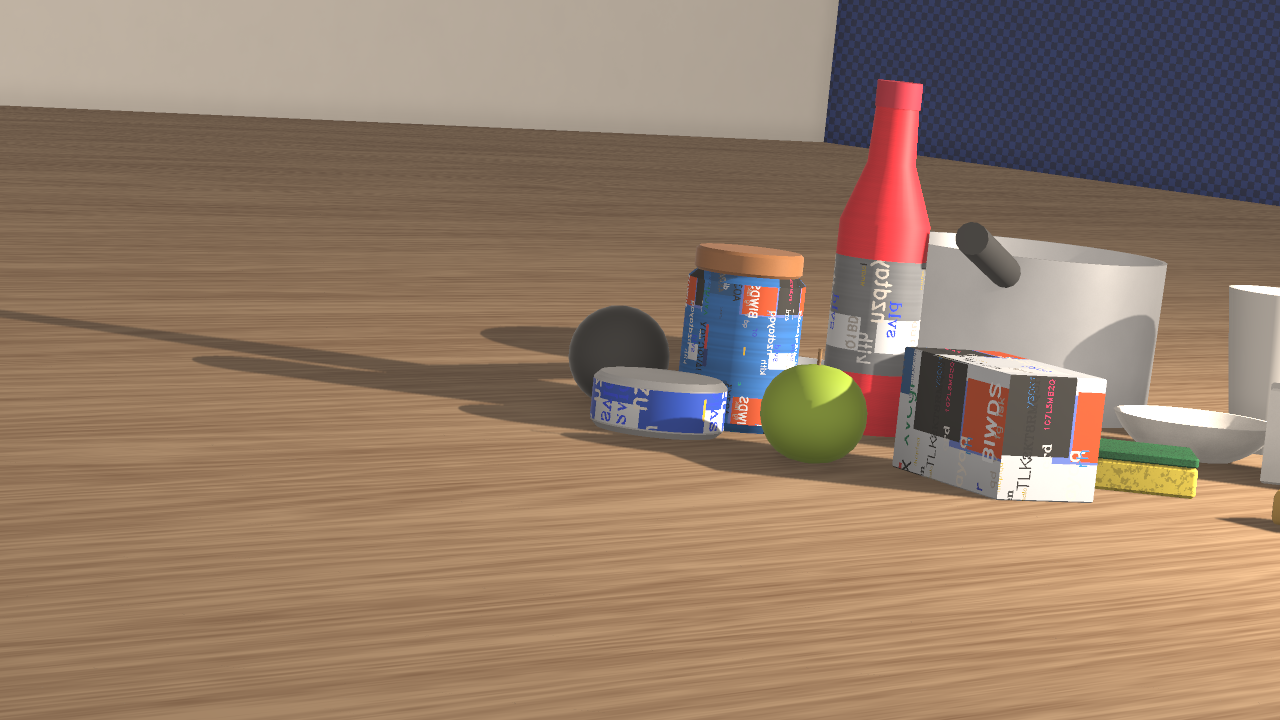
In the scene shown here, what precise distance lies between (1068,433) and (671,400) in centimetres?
25.9

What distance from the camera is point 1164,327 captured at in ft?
12.154

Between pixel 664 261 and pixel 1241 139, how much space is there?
8.189 feet

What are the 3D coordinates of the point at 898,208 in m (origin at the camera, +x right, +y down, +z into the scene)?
(0.169, -0.099, 2.610)

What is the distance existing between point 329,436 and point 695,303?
12.73 inches

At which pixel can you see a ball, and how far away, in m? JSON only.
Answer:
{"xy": [616, 343], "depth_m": 2.602}

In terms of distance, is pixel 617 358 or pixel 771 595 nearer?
pixel 771 595

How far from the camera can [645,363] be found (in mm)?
2606

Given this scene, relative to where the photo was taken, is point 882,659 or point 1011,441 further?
point 1011,441

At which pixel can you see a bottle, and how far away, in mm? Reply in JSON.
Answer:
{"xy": [881, 260], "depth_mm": 2608}

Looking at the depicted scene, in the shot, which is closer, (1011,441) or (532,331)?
(1011,441)

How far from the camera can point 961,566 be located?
2.087m

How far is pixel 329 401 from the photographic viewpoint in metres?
2.507

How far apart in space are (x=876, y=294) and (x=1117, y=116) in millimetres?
3782

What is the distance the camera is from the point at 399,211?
13.660ft

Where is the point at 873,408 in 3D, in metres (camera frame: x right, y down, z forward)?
(0.153, 0.032, 2.619)

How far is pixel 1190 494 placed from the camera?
8.076 feet

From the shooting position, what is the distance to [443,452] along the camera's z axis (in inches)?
91.46

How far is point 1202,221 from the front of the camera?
18.078 ft
